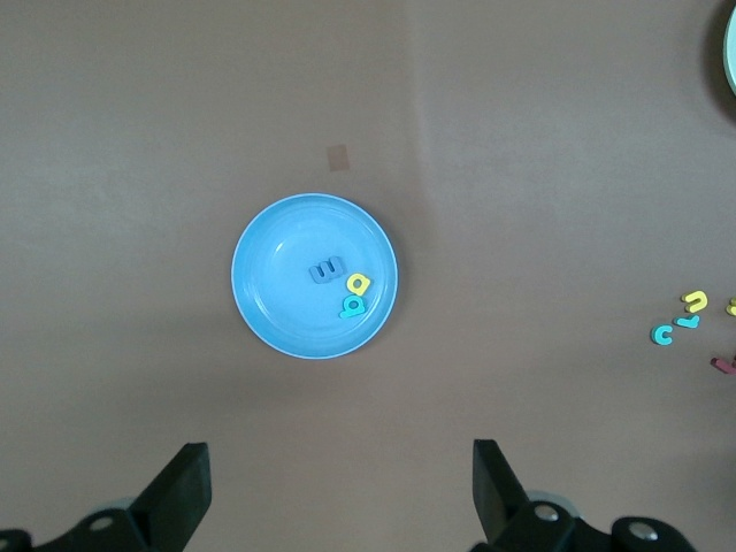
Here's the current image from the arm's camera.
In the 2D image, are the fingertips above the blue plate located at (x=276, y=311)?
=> no
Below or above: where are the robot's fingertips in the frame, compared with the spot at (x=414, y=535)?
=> above
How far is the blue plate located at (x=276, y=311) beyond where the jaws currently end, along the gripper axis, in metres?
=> roughly 0.39 metres
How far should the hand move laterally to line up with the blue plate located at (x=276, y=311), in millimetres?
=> 109 millimetres left
